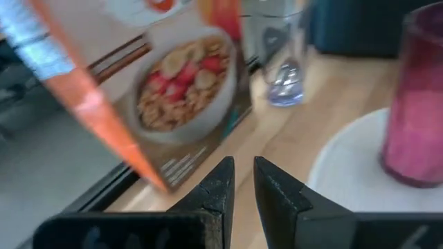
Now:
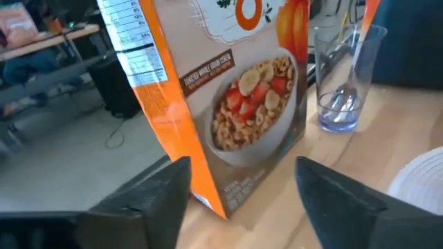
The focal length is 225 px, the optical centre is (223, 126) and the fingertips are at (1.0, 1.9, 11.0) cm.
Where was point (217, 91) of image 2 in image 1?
[135, 76]
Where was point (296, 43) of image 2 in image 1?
[226, 20]
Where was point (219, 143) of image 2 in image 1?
[147, 125]
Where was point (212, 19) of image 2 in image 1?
[117, 4]
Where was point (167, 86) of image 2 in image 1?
[75, 76]
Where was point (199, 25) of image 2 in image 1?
[102, 12]
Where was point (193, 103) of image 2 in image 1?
[108, 90]
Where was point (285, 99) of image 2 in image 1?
[221, 76]
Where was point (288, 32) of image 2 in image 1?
[214, 10]
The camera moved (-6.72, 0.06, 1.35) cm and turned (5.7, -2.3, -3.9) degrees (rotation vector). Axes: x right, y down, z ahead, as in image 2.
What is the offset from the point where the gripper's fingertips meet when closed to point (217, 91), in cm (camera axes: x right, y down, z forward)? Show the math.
Same point in image 1: (135, 76)
Lens distortion: small
With the camera's turn undone = (135, 76) rotated by (-5.7, 2.3, 3.9) degrees = (149, 94)
Shift in x = 149 - 217 = -68 px
Pixels from centre = 149 - 223 = -74 px
Depth = (focal length * move right - pixels from centre * move ahead) / shift = (225 * (-6.72) - (-74) * 1.35) / (-68) = (-1512 - (-99.9)) / (-68) = -1412.1 / (-68) = 20.8 cm
Right of the camera = (x - centre x) * depth / focal length = (217 - 223) * 20.8 / 225 = -0.6 cm
Down from the camera = (y - centre y) * depth / focal length = (91 - 126) * 20.8 / 225 = -3.2 cm
From the fingertips = (right, down, depth) - fingertips = (-0.6, -3.2, 20.8) - (1.0, 1.9, 11.0) = (-1.6, -5.1, 9.8) cm
Between the fingers? no
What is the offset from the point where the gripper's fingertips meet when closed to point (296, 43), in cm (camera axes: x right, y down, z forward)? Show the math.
Same point in image 1: (226, 20)
Lens distortion: small
With the camera's turn undone = (226, 20) rotated by (-5.7, 2.3, 3.9) degrees = (241, 47)
Shift in x = 241 - 296 = -55 px
Pixels from centre = 241 - 223 = 18 px
Depth = (focal length * move right - pixels from centre * move ahead) / shift = (225 * (-6.72) - 18 * 1.35) / (-55) = (-1512 - 24.3) / (-55) = -1536.3 / (-55) = 27.9 cm
Right of the camera ≈ 9.1 cm
Down from the camera ≈ -10.4 cm
From the fingertips = (right, down, depth) - fingertips = (9.1, -10.4, 27.9) - (1.0, 1.9, 11.0) = (8.1, -12.3, 16.9) cm
Between the fingers? no
